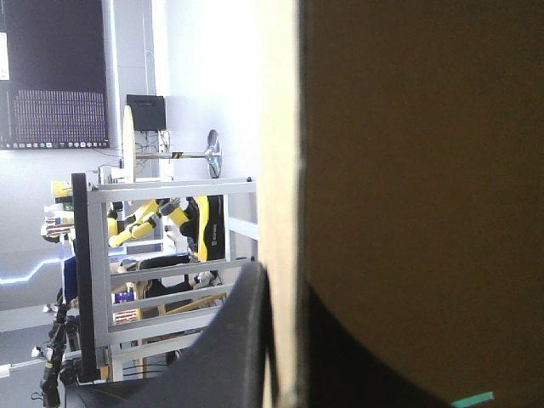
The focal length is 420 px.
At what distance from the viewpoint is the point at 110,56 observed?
4104 mm

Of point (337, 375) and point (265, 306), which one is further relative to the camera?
point (265, 306)

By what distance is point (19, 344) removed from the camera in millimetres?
3661

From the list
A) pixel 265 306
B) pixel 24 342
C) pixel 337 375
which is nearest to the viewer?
pixel 337 375

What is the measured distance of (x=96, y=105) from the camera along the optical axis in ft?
13.382

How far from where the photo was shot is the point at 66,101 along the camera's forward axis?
3.978 meters

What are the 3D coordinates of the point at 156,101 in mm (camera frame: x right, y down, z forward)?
(-1068, -782, 4033)

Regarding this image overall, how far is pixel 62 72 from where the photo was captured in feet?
12.948

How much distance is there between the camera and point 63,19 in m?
3.924

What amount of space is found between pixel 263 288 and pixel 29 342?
4360 millimetres

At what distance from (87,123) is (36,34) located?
0.882 m

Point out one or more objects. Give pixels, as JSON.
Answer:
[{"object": "board", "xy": [408, 169]}]

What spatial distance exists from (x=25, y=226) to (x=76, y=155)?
2.589 feet

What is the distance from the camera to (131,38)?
13.610ft

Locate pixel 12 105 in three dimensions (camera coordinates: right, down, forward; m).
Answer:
(-2.295, -0.694, 3.808)

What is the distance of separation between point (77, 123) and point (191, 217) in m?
2.180

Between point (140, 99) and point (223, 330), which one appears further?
point (140, 99)

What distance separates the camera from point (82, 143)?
404.6 centimetres
